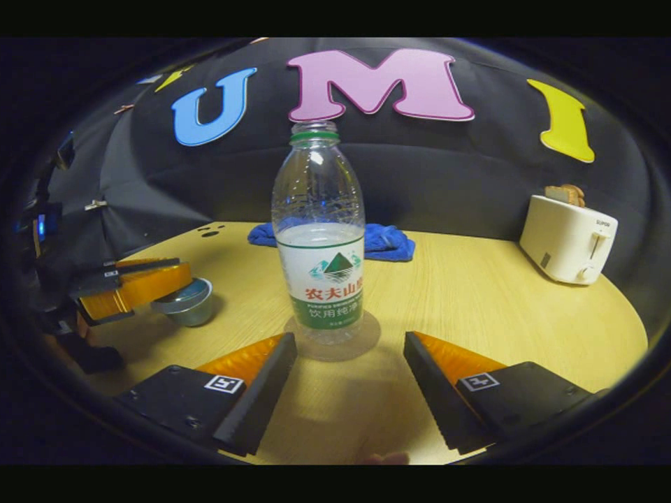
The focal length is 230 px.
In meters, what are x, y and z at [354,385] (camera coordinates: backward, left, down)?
(-0.168, -0.016, 0.138)

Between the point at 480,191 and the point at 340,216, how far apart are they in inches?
18.44

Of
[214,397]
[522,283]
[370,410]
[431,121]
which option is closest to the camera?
[214,397]

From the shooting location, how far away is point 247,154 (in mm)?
528

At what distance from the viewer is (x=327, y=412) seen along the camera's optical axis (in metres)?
0.141

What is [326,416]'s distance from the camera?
0.137m

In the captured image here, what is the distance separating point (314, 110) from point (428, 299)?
1.663 ft

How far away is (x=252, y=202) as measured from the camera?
24.76 inches

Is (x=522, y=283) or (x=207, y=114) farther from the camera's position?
(x=207, y=114)

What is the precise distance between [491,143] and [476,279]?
13.96 inches

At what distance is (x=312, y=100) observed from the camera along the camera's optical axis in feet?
1.336

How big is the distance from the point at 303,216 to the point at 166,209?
778mm

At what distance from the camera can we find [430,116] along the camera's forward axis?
37.1cm

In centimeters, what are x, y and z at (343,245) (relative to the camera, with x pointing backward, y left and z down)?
(-16.5, -0.6, -0.5)

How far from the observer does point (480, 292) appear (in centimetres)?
29.6

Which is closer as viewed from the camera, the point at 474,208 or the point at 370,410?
the point at 370,410

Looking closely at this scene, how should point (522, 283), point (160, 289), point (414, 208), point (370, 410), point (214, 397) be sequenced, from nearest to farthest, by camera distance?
point (214, 397)
point (370, 410)
point (160, 289)
point (522, 283)
point (414, 208)

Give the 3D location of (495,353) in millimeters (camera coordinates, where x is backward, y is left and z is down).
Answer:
(-177, -178, 129)

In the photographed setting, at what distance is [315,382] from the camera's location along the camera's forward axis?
173 millimetres

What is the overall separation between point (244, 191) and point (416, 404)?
678mm

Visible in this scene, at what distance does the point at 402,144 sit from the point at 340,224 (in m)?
0.400

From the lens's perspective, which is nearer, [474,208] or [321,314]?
[321,314]

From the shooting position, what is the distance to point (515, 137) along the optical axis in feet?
1.056
